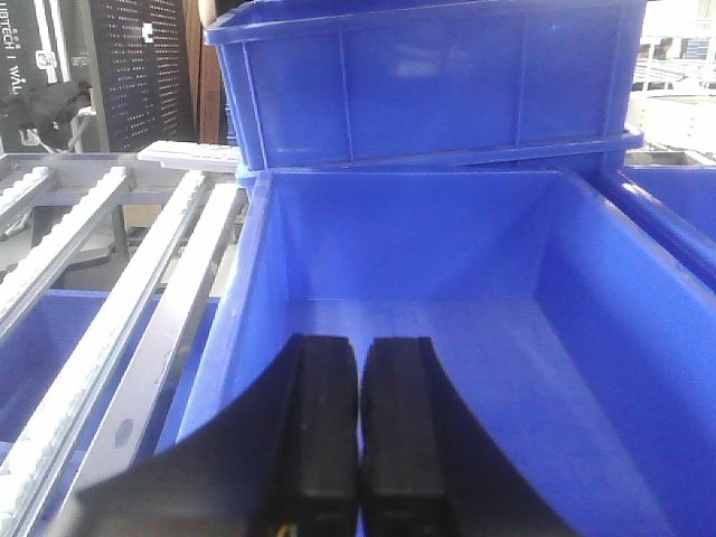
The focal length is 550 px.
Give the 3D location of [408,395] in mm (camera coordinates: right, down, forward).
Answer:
(11, 26, 93)

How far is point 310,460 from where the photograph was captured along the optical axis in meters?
0.080

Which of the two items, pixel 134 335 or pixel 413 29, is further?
pixel 134 335

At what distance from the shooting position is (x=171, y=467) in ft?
0.231

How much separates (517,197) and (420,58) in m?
0.188

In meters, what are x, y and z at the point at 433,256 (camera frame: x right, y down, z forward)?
(0.105, 0.016, 0.650)

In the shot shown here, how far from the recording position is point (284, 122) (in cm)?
59.8

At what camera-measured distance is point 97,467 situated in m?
0.434

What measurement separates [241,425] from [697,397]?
41.4cm

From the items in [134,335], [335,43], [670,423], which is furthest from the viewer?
[134,335]

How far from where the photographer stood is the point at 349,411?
93 mm

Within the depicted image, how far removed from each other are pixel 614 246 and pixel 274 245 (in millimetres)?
319

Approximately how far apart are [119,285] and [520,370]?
19.38 inches

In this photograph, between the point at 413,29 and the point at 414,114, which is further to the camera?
the point at 414,114

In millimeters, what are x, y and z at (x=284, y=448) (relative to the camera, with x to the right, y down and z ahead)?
(-8, 29, 78)

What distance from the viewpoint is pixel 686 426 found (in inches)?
15.86

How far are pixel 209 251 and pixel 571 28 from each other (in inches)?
19.21

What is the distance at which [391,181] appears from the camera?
2.003ft

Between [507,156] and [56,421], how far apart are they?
20.85 inches

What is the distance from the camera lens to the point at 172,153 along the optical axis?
37.81 inches

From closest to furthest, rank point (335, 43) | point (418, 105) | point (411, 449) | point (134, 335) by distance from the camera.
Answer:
point (411, 449) → point (335, 43) → point (418, 105) → point (134, 335)

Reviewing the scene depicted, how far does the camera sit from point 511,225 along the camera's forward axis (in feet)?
2.089
